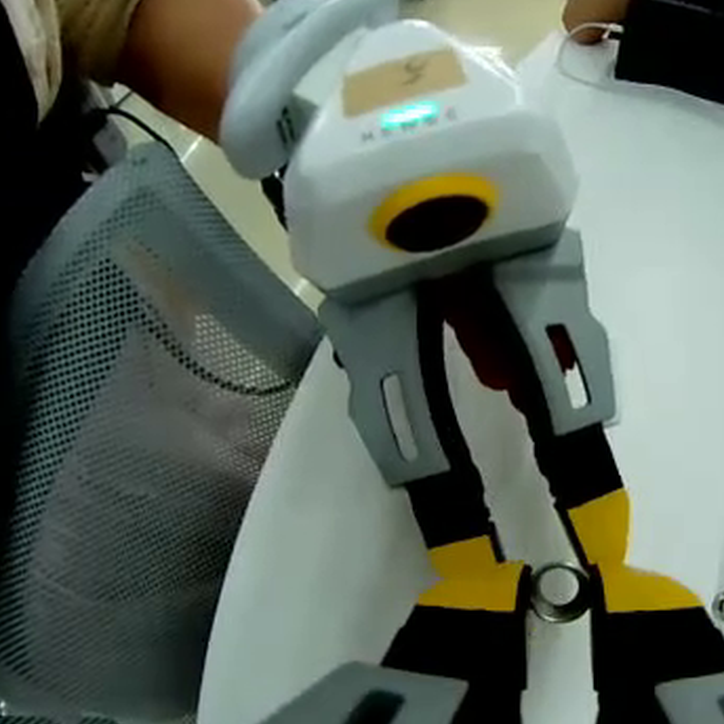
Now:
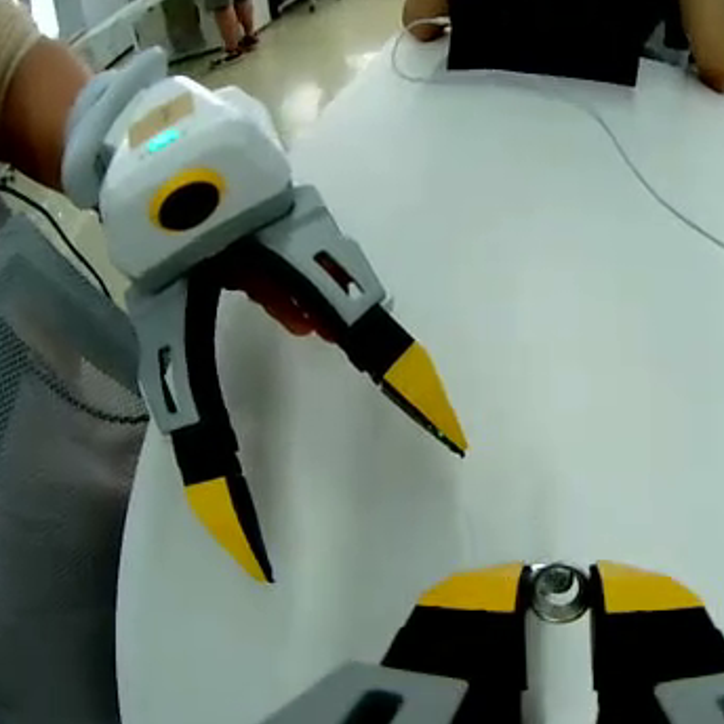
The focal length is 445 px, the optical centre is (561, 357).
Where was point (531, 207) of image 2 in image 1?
[718, 237]
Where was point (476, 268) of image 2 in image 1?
[674, 291]
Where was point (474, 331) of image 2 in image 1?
[675, 356]
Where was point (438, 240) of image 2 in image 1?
[634, 256]
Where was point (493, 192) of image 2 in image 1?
[681, 215]
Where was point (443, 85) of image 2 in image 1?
[613, 93]
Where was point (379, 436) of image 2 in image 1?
hidden
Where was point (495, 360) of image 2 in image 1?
[696, 388]
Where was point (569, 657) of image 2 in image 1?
out of view
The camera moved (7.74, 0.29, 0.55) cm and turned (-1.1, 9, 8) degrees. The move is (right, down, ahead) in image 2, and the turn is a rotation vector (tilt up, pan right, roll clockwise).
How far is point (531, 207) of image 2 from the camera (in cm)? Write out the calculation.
Match in image 1: (718, 237)
Lens distortion: too large to triangulate
Estimated depth: about 32.1 cm
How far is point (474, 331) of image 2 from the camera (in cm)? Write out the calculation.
Match in image 1: (675, 356)
Lens distortion: small
With the camera's turn undone = (675, 356) rotated by (1.1, -9, -8) degrees = (601, 337)
Parallax in x = 601 - 474 = 127 px
Pixels from centre = 601 - 561 = 40 px
Depth = (focal length * move right - pixels from centre * move ahead) / parallax = (445 * 7.74 - 40 * 0.55) / 127 = (3444.3 - 22) / 127 = 3422.3 / 127 = 26.9 cm
